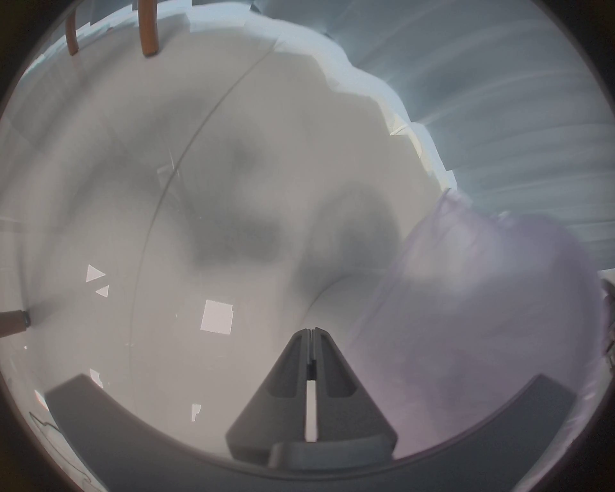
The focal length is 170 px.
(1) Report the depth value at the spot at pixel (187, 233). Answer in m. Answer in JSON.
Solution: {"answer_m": 0.134}
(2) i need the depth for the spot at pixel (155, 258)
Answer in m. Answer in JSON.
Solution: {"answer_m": 0.119}
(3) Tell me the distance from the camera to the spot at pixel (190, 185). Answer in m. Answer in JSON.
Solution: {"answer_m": 0.134}
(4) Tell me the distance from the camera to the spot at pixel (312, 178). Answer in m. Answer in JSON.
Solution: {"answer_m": 0.202}
